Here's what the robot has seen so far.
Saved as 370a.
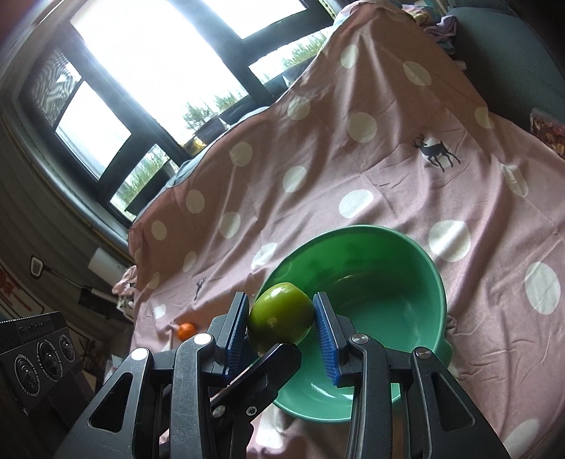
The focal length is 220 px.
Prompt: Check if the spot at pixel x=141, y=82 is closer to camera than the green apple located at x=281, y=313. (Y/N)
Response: N.

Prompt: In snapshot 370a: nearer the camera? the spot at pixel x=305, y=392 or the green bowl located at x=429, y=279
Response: The green bowl located at x=429, y=279.

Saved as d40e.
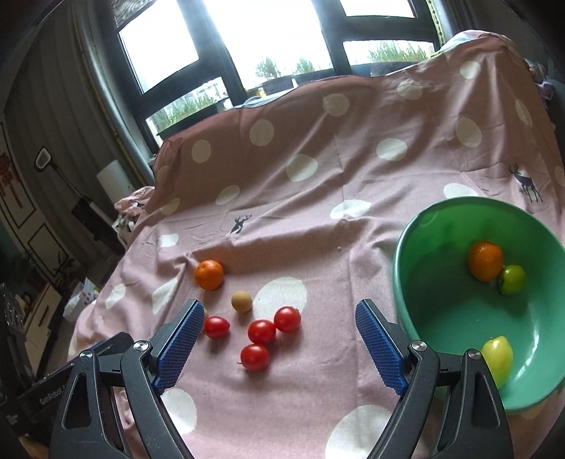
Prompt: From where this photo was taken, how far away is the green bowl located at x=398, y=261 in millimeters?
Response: 141 mm.

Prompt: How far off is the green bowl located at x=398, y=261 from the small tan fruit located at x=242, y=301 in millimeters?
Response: 179 mm.

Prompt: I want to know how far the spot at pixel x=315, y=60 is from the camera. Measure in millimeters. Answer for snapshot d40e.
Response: 877 mm.

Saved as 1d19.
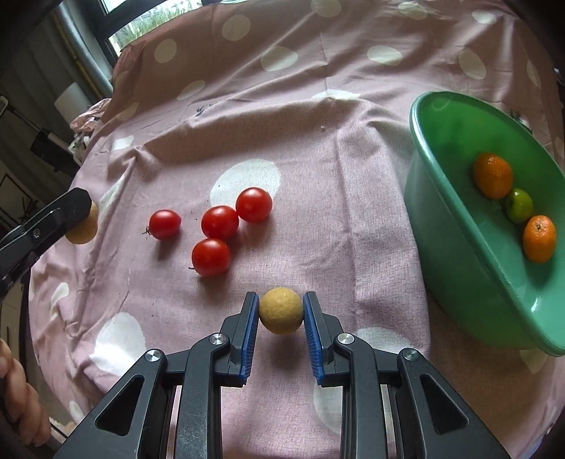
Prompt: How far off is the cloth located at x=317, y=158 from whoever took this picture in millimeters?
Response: 185 mm.

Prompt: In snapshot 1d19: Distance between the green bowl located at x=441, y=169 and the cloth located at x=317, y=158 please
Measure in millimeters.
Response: 130 mm.

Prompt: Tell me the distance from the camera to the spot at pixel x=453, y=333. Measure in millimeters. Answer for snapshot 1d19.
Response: 100 mm.

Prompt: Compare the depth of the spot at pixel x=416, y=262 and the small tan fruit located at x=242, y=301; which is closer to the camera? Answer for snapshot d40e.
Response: The spot at pixel x=416, y=262.

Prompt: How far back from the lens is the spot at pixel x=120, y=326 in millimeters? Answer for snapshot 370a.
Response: 1603 mm.

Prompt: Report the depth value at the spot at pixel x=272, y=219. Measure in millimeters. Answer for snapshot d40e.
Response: 355 mm.

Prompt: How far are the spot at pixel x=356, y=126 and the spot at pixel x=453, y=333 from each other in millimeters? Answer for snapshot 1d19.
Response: 178 mm.

